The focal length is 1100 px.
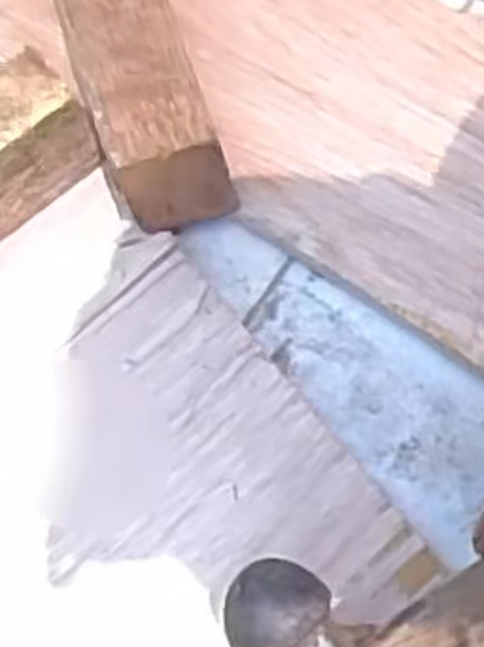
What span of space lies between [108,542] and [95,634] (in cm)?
3.4

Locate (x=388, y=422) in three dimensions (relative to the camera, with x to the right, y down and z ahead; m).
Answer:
(0.062, 0.041, 0.473)

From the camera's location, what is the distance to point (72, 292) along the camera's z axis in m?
0.493

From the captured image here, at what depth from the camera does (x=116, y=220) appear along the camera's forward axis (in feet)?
1.637

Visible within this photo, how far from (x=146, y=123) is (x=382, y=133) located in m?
0.120

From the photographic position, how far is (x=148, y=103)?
44.6 centimetres

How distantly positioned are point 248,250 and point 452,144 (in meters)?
0.105

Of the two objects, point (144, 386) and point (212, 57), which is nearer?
point (144, 386)

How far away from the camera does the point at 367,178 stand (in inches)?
19.47

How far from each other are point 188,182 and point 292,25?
0.390ft

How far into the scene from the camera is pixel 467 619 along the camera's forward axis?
336 mm

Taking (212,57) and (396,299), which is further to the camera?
(212,57)

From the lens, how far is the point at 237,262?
0.505 metres

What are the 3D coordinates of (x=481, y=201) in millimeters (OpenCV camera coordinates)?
(107, -54, 485)

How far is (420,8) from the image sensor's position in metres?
0.520

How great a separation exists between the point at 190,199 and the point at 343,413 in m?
0.112

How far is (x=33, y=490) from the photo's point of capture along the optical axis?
0.470 meters

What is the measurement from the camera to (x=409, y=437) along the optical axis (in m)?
0.470

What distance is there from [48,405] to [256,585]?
0.528 ft

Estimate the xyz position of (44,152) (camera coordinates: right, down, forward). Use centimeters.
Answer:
(-8.4, -7.4, 47.5)
